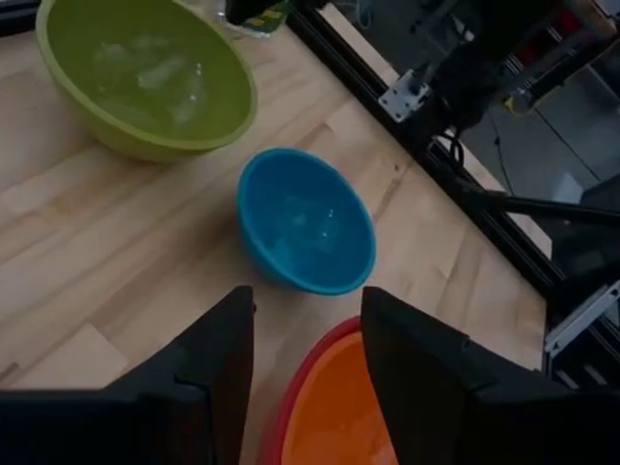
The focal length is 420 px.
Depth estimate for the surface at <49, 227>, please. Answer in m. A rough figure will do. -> 0.31 m.
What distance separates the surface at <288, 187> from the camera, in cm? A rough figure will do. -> 44 cm.
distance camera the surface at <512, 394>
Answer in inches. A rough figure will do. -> 2 in.
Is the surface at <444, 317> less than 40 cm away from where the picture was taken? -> No.
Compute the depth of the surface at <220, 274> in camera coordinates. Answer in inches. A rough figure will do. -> 15 in.
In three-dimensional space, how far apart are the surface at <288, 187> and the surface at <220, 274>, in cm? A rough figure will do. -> 12 cm.
